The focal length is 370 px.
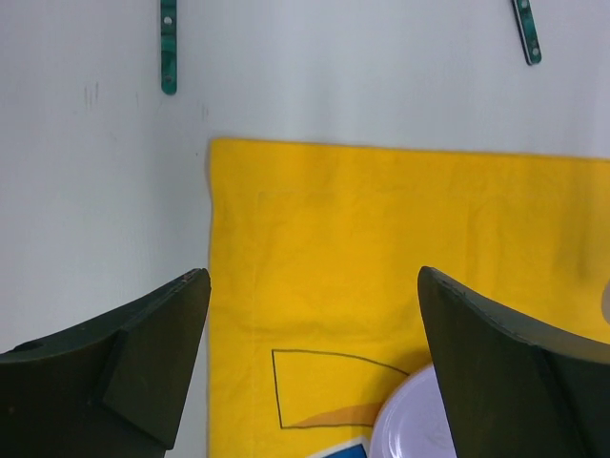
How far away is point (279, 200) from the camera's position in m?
0.347

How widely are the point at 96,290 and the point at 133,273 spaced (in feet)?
0.117

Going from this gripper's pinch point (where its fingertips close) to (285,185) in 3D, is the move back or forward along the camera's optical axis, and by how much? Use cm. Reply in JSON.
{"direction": "forward", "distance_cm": 19.7}

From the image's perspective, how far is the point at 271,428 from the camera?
0.376m

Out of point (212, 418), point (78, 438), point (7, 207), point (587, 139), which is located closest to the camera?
point (78, 438)

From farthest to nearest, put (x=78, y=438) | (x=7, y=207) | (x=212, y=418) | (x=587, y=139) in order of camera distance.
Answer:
1. (x=587, y=139)
2. (x=212, y=418)
3. (x=7, y=207)
4. (x=78, y=438)

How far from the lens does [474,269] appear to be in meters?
0.392

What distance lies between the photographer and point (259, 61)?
330mm

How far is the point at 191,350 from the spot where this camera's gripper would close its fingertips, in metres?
0.052

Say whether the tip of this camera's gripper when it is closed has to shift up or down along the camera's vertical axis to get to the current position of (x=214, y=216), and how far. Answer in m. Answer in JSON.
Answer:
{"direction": "up", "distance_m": 0.031}

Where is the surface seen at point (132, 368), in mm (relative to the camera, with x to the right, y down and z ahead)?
(-42, 33, 88)

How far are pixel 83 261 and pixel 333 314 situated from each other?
23.4 centimetres

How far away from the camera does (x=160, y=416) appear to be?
0.103 metres

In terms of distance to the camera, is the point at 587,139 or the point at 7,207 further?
the point at 587,139

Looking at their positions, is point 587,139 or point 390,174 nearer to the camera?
point 390,174

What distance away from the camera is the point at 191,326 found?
5.04 inches

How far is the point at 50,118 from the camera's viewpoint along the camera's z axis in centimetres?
30.7

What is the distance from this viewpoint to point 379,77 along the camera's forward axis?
1.150ft

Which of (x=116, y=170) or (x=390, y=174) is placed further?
(x=390, y=174)

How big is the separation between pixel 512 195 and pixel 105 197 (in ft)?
1.302

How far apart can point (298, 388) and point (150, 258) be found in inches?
7.63

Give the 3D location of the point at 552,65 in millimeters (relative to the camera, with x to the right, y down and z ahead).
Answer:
(250, -169, 380)

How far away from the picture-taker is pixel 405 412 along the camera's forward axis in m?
0.394

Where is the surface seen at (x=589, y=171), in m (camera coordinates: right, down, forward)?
(0.305, -0.064, 0.402)

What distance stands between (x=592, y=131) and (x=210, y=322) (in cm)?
44.7

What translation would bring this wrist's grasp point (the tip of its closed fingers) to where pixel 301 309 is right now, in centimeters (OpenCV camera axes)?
(-0.9, 5.9, 21.5)

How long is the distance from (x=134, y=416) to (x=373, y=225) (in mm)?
301
